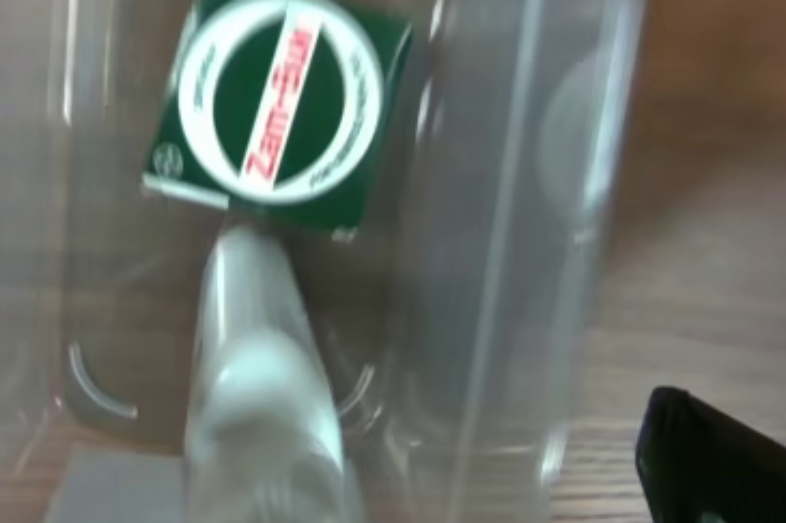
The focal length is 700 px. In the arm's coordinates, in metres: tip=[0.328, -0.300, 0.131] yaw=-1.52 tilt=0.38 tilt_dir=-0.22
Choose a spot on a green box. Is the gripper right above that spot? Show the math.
Green box: at (268, 145)
Where the gripper would land: (263, 245)
Gap right in the picture: about 0.000 m
Gap up in the picture: about 0.032 m
Picture right, in the arm's axes = (cos(yaw), sin(yaw)) = (cos(-1.52), sin(-1.52)) = (0.051, -0.999)
Picture up, in the arm's axes = (-sin(yaw), cos(yaw)) = (0.999, 0.051)
Move = gap right * picture right + gap up * picture up = 0.000 * (0.051, -0.999) + 0.032 * (0.999, 0.051) = (0.032, 0.002) m
Goal = tip + move = (0.328, -0.300) + (0.032, 0.002) = (0.360, -0.298) m
Length of the move = sqrt(0.032^2 + 0.002^2) = 0.032 m
Lined up (within 0.02 m)? 0.032 >= 0.02, so no
